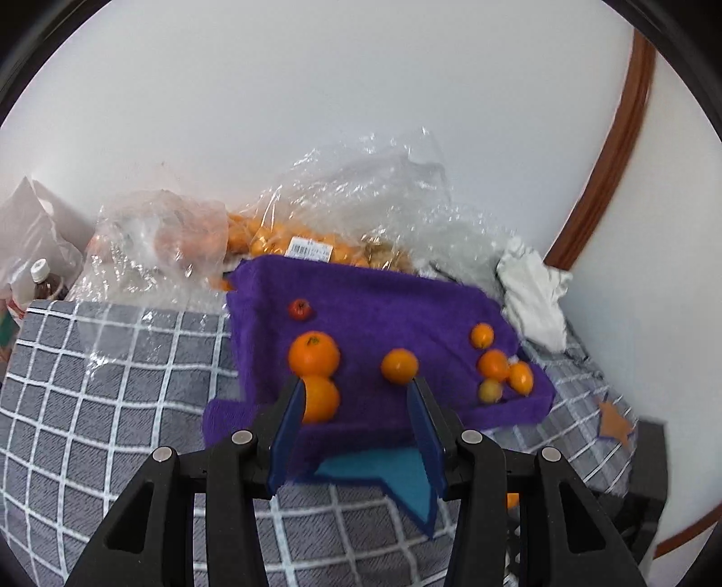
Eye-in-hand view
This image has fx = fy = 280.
the point at (288, 487) z distance from camera - 16.2 centimeters
sensor-to-point at (509, 129) distance - 37.0 centimeters
camera depth of the point at (486, 121) - 35.7 centimeters
nearest pick (the point at (247, 344), the point at (428, 431)) - the point at (428, 431)
viewer distance to the point at (197, 201) - 31.9 centimeters
the point at (192, 116) z-depth - 26.3 centimeters
